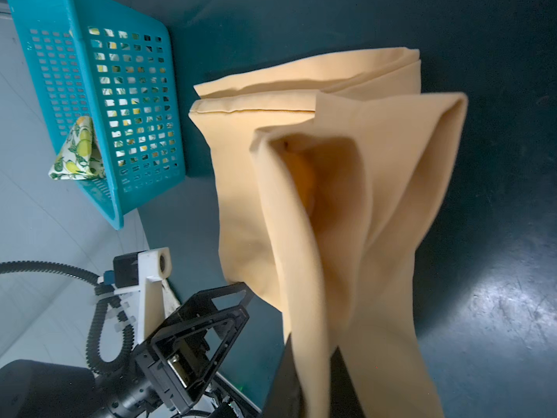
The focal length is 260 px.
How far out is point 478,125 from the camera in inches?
5.32

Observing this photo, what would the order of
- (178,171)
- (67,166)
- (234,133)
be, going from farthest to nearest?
(67,166)
(178,171)
(234,133)

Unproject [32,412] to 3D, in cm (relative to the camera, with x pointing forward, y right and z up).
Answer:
(24.1, -19.2, -15.0)

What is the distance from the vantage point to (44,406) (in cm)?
24.7

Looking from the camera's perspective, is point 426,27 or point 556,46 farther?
point 426,27

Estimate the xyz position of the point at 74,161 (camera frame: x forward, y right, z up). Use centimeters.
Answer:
(43.5, -30.6, 7.0)

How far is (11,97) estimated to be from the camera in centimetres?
55.5

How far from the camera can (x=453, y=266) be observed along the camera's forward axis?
0.168 meters

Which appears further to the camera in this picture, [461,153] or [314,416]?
[461,153]

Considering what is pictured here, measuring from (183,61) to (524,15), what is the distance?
0.343m

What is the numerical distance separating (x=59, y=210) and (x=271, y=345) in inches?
21.59

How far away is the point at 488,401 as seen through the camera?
177 mm

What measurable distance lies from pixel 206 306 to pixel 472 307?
23.6cm

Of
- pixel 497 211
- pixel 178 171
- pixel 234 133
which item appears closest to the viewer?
pixel 497 211

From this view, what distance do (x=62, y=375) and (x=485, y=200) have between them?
35.8 cm

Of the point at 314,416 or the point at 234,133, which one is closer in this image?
the point at 314,416

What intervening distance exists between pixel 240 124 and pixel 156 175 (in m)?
0.172

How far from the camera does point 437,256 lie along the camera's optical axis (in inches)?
6.85

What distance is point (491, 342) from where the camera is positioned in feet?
0.537

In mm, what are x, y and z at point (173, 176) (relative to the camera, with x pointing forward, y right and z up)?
(400, -149, 46)

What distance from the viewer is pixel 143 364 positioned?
0.858ft

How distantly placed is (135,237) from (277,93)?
2.033 feet

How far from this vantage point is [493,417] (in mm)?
178
